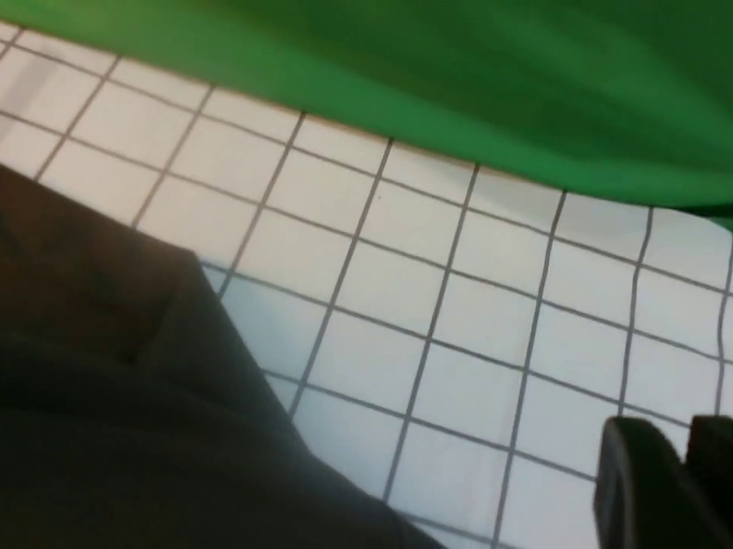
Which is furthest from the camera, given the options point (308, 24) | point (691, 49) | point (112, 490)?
point (308, 24)

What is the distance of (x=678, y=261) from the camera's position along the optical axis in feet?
1.142

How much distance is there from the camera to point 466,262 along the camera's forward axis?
33.0 centimetres

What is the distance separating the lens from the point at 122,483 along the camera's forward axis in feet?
0.800

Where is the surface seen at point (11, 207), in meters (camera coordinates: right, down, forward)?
(-0.148, -0.028, 0.304)

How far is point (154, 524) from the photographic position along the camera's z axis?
9.42 inches

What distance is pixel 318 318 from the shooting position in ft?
1.003

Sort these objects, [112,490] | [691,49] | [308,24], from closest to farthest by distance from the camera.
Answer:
[112,490], [691,49], [308,24]

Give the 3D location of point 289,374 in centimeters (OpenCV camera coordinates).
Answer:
(-3.2, 4.2, 29.4)

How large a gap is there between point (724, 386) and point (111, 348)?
27.4cm

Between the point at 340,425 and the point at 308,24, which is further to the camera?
the point at 308,24

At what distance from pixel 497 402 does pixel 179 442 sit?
0.434 feet

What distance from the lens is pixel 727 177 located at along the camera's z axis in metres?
0.342

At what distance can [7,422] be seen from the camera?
25.1 centimetres

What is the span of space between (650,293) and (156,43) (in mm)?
276

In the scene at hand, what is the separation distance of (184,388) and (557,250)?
187 millimetres

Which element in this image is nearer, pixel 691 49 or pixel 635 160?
pixel 691 49

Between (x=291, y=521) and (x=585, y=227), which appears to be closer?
(x=291, y=521)

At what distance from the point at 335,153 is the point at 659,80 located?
15.5 cm

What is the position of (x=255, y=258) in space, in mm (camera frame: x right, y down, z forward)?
(-49, -7, 314)

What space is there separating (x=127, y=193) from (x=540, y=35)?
195 mm

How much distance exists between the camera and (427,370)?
11.88 inches

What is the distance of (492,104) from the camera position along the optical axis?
0.338 meters
